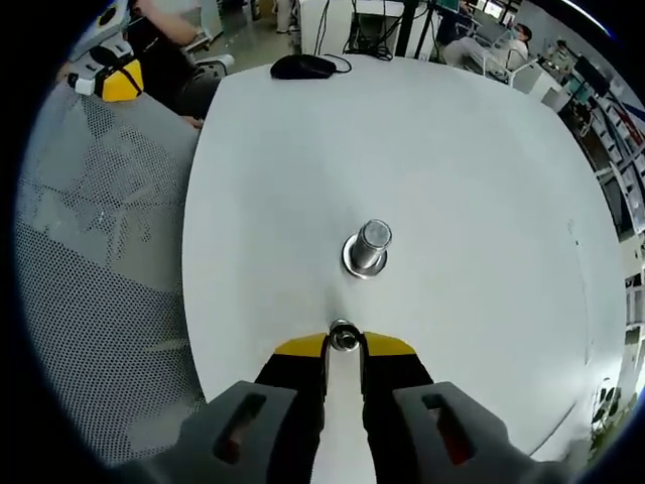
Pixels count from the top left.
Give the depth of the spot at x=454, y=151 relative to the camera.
0.230 m.
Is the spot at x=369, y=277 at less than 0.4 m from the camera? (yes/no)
Yes.
